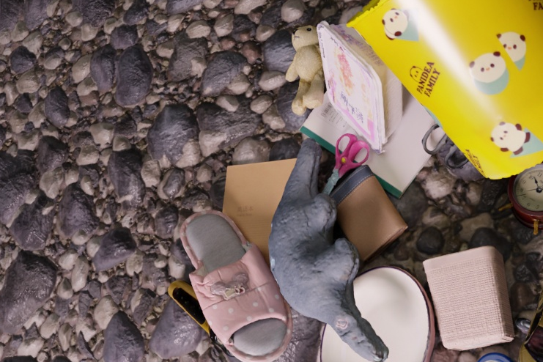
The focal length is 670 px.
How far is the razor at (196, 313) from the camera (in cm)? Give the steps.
Edge pixels: (169, 285), (232, 355)
Actual span across the line of sight ≈ 13.8 cm
Span in the image = √((232 − 169)² + (355 − 285)²) = 94 px
Distance = focal length × actual span / span in the image = 670 × 13.8 / 94 = 98.4 cm
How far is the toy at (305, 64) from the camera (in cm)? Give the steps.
Edge pixels: (299, 27), (308, 109)
Actual span across the line of sight ≈ 12.7 cm
Span in the image = √((308 − 299)² + (109 − 27)²) = 82 px
Distance = focal length × actual span / span in the image = 670 × 12.7 / 82 = 103.8 cm
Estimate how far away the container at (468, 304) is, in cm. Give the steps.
Edge pixels: (460, 251), (481, 348)
Actual span across the line of sight ≈ 12.3 cm
Span in the image = √((481 − 460)² + (348 − 251)²) = 99 px
Distance = focal length × actual span / span in the image = 670 × 12.3 / 99 = 83.2 cm
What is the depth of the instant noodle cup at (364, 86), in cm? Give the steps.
Edge pixels: (316, 31), (397, 127)
Actual span across the line of sight ≈ 17.3 cm
Span in the image = √((397 − 316)² + (127 − 31)²) = 126 px
Distance = focal length × actual span / span in the image = 670 × 17.3 / 126 = 92.0 cm
